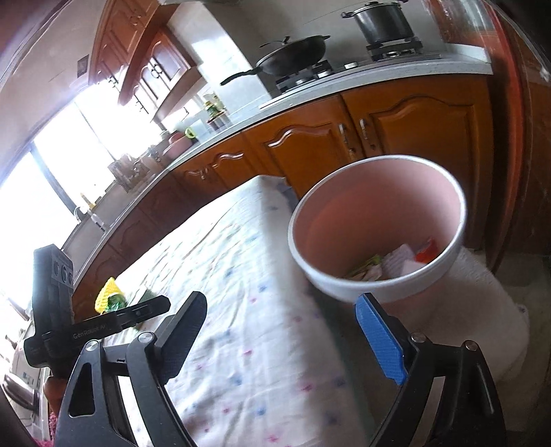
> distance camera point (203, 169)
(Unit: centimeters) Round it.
115 centimeters, roughly.
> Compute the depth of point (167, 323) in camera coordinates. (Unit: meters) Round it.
It's about 0.08 meters away.
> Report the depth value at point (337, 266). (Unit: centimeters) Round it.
The depth is 31 centimeters.
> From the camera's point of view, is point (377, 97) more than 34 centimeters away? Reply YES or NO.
YES
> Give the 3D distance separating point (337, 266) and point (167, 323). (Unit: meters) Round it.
Straight line: 0.26 meters.
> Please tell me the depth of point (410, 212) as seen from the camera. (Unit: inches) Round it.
The depth is 11 inches.
